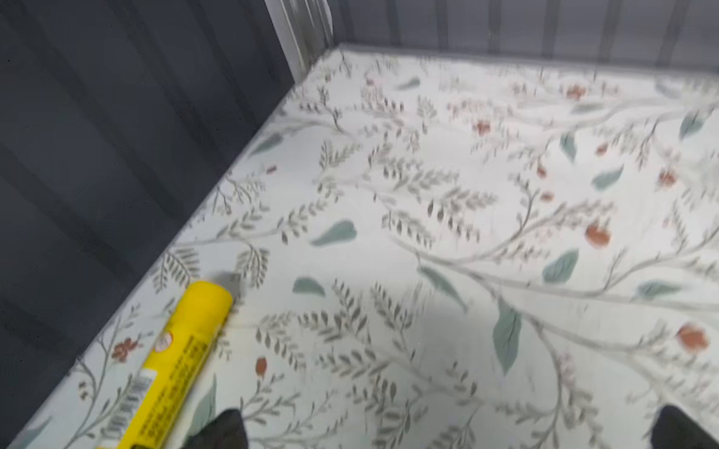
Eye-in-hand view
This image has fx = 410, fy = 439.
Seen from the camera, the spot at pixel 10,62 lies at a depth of two hundred seventy-three millimetres.
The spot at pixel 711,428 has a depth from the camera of one hundred sixty-seven millimetres.
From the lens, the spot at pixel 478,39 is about four hundred fourteen millimetres away.
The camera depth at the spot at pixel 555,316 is two hundred seventeen millimetres.
